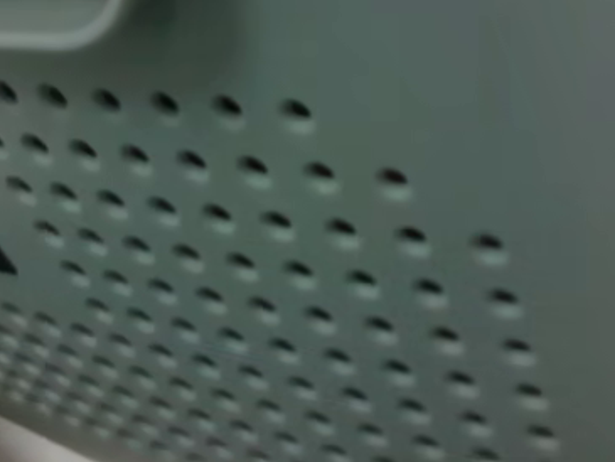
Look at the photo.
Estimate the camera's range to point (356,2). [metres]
0.111 metres or so.

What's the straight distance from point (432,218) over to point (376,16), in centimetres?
About 3.2 centimetres.

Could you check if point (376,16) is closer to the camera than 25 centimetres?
Yep.

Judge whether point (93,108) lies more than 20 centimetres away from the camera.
Nope.

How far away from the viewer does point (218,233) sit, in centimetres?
About 16.1 centimetres from the camera.

